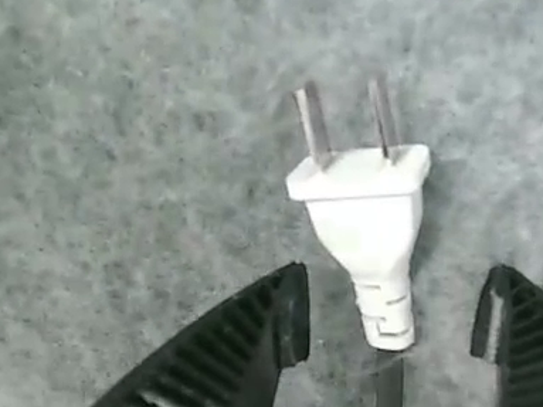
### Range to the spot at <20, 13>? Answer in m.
0.129 metres

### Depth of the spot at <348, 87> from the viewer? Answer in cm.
11.5 centimetres

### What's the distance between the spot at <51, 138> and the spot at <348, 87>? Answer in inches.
2.5 inches

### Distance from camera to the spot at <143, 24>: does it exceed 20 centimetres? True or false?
false

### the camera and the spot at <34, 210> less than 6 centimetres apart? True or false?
false

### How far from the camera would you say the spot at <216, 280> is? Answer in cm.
14.0 centimetres

